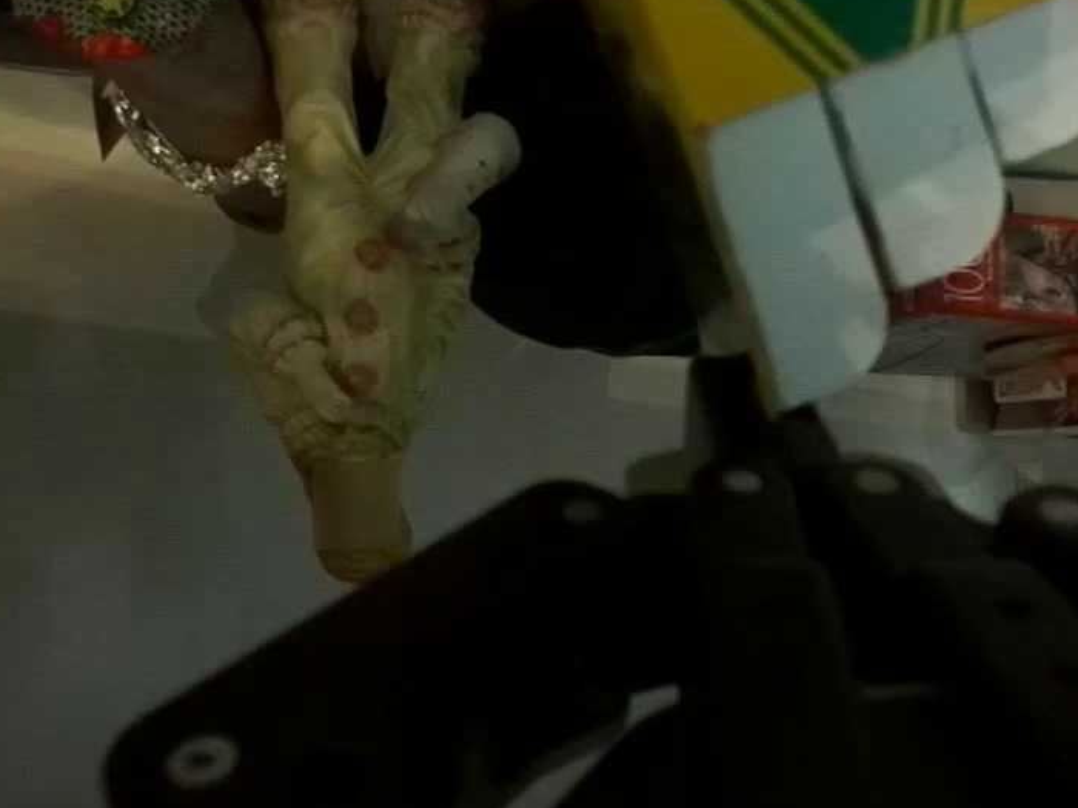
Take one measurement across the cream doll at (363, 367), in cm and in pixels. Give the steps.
True size ≈ 16.1 cm
Opposite edges: (344, 578), (392, 54)
Size in the image = √((392 − 344)² + (578 − 54)²) = 526 px
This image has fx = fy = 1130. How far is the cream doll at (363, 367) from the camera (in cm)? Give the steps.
Distance from the camera = focal length × true size / size in the image = 1130 × 16.1 / 526 = 34.6 cm
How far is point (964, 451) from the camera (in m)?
0.84
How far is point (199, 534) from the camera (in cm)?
50.2
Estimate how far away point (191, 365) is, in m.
0.51
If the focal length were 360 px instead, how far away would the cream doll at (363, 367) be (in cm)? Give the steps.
Distance from the camera = focal length × true size / size in the image = 360 × 16.1 / 526 = 11.0 cm
